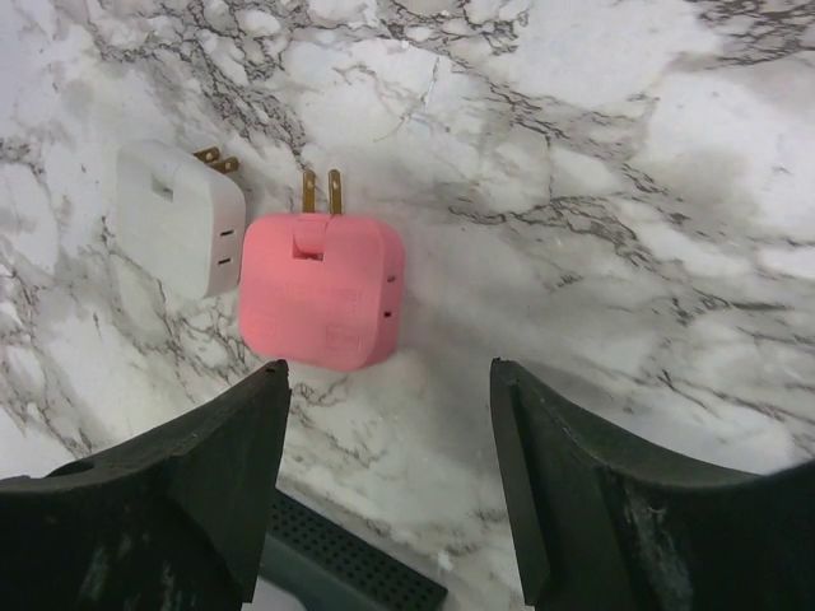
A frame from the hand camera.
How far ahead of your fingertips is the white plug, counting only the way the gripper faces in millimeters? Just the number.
79

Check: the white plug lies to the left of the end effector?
yes

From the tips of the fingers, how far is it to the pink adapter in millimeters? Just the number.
53

